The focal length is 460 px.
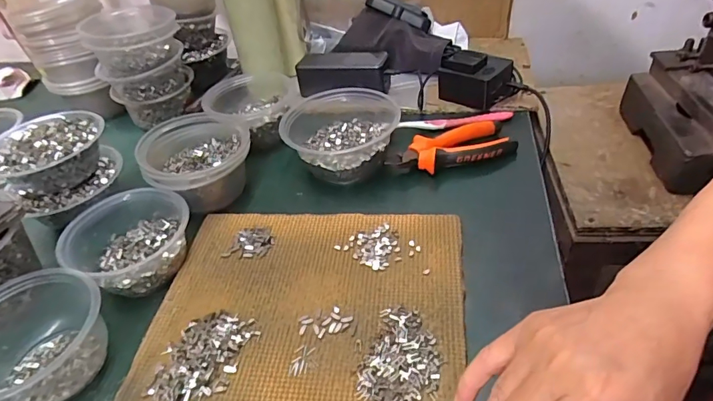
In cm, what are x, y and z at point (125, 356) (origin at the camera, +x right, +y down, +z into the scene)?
(-19.6, 13.3, 39.5)

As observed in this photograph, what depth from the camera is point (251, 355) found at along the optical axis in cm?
36.9

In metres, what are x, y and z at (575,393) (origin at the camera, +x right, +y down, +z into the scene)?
(0.109, 0.095, 0.226)

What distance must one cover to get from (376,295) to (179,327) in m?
0.171

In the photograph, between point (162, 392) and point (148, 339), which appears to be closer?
point (162, 392)

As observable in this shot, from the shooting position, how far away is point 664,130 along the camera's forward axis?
1.599ft

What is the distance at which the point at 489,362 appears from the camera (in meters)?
0.281

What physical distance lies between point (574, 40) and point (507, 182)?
0.371 metres

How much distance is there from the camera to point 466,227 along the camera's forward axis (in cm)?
45.8

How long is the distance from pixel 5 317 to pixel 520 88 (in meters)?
0.605

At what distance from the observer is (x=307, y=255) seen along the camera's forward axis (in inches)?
17.41

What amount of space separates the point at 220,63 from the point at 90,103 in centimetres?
19.7

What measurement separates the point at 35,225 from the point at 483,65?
1.817 feet

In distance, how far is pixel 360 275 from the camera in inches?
16.40

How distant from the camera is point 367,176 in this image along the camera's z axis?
1.718 feet

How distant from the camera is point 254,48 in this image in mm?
623

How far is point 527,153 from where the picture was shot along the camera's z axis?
1.753 feet

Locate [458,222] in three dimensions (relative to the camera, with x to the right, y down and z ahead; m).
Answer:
(0.101, 0.022, 0.452)

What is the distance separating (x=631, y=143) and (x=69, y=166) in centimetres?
63.1

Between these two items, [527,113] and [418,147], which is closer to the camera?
[418,147]

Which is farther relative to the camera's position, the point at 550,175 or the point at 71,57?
the point at 71,57

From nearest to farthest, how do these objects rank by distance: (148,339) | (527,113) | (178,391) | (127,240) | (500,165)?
(178,391)
(148,339)
(127,240)
(500,165)
(527,113)

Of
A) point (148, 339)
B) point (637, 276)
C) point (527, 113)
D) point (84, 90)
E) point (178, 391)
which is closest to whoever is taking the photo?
point (637, 276)
